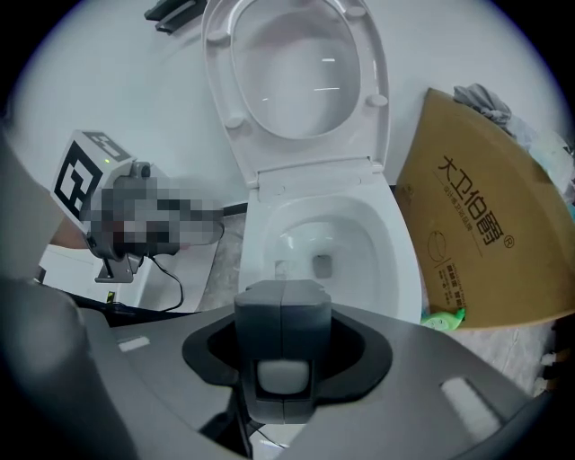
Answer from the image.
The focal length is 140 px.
How far would I have to move to get from point <371, 242> to point <253, 116> in a straight line, in inches? Return JSON. -> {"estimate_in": 15.6}
From the camera's point of view, is point <253, 116> more than 3.6 in away? Return JSON. -> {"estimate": true}
How far is point <198, 225> from where the picture was taken, in inches? Return JSON. -> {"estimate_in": 5.1}
Which of point <184, 296> and point <279, 169> is at the front, depth-wise? Return JSON. -> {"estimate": "point <279, 169>"}
What is the depth value of point <295, 128>, in inches? Return JSON. -> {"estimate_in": 11.5}
